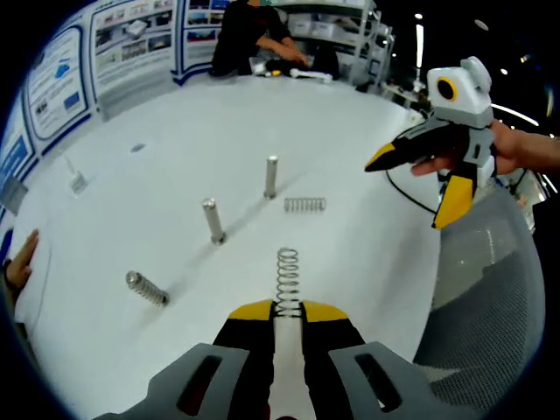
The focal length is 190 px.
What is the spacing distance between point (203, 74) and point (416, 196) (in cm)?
242.7

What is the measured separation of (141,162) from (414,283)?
0.487 metres

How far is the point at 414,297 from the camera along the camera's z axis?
0.166 meters

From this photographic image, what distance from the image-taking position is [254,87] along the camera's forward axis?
2.232 ft

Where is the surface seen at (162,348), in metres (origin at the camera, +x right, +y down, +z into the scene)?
(-0.111, 0.124, 0.109)

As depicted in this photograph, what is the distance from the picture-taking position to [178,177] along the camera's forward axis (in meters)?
0.254

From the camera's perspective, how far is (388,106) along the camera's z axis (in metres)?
0.901

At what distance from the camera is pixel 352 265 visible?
19.1 cm

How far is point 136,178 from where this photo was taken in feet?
0.804

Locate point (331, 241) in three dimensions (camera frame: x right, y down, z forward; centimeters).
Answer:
(5.6, 3.2, 20.9)

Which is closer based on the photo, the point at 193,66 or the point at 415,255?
the point at 415,255

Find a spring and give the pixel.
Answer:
(287, 271)

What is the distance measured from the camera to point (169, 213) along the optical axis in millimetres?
208

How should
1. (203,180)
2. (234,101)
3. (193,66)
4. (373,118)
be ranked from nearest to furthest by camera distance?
(203,180) → (234,101) → (373,118) → (193,66)

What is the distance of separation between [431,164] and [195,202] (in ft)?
1.001

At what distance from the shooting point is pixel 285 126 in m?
0.400

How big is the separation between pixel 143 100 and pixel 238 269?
3.276ft

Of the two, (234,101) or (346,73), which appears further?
(346,73)

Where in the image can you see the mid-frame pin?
(211, 219)
